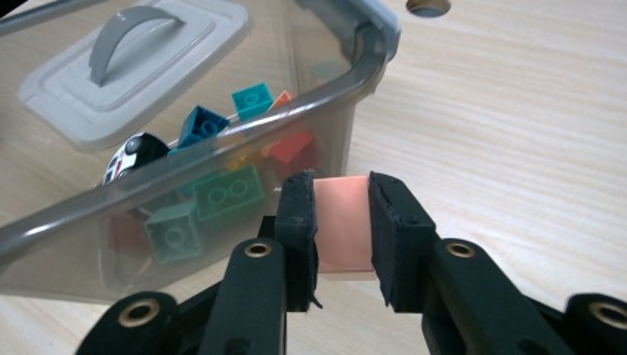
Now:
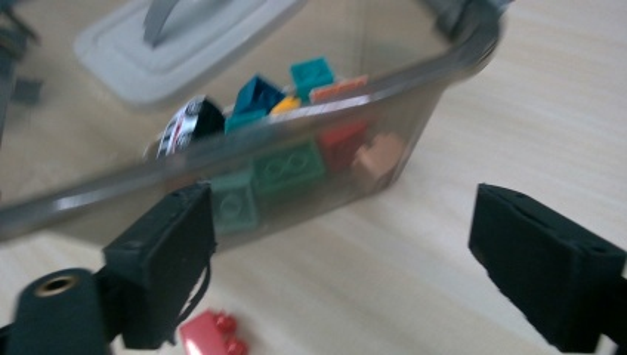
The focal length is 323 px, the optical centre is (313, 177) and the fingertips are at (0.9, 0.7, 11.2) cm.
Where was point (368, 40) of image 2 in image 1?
[299, 64]
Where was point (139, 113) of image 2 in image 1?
[87, 151]
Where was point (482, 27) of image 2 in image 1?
[367, 51]
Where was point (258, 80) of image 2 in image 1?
[199, 109]
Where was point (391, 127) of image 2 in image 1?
[320, 143]
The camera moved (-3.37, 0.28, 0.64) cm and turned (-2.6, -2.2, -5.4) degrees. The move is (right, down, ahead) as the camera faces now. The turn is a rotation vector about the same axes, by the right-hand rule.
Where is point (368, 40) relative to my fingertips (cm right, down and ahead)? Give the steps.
Same point in image 1: (299, 64)
Lens distortion: small
Corrected for the turn = (299, 64) rotated by (2.6, 2.2, 5.4) degrees = (323, 47)
Parallax in x = 323 - 368 = -45 px
Pixels from centre = 323 - 313 = 10 px
Depth = (focal length · move right - pixels from centre · move ahead) / parallax = (323 · (-3.37) - 10 · 0.64) / (-45) = (-1088.51 - 6.4) / (-45) = -1094.91 / (-45) = 24.3 cm
Right of the camera ≈ 4.3 cm
Down from the camera ≈ -10.4 cm
From the fingertips = (right, down, depth) - fingertips = (4.3, -10.4, 24.3) - (0.9, 0.7, 11.2) = (3.4, -11.1, 13.1) cm
Between the fingers? no
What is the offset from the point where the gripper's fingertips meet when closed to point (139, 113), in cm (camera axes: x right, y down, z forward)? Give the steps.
Same point in image 1: (87, 151)
Lens distortion: small
Corrected for the turn = (87, 151) rotated by (2.6, 2.2, 5.4) degrees = (108, 117)
Parallax in x = 108 - 139 = -31 px
Pixels from centre = 108 - 313 = -205 px
Depth = (focal length · move right - pixels from centre · move ahead) / parallax = (323 · (-3.37) - (-205) · 0.64) / (-31) = (-1088.51 - (-131.2)) / (-31) = -957.31 / (-31) = 30.9 cm
Right of the camera = (x - centre x) · depth / focal length = (139 - 313) · 30.9 / 323 = -16.6 cm
Down from the camera = (y - centre y) · depth / focal length = (113 - 177) · 30.9 / 323 = -6.1 cm
From the fingertips = (right, down, depth) - fingertips = (-16.6, -6.1, 30.9) - (0.9, 0.7, 11.2) = (-17.5, -6.8, 19.7) cm
Between the fingers? no
